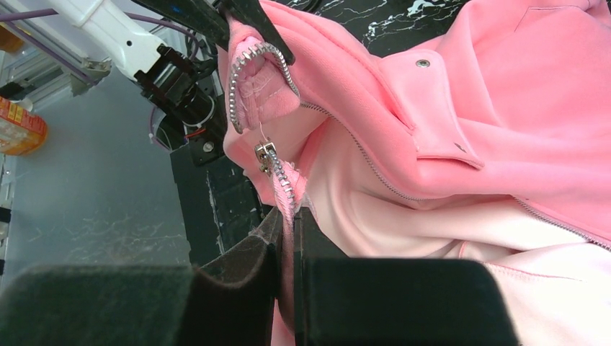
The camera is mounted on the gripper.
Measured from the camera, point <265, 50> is 5 inches away.
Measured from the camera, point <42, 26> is 24 inches away.
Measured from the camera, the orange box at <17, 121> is 25 inches away.
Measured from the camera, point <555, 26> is 13 inches away.
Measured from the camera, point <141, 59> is 16 inches away.
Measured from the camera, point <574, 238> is 11 inches away.
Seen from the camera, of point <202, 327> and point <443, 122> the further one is point <443, 122>.
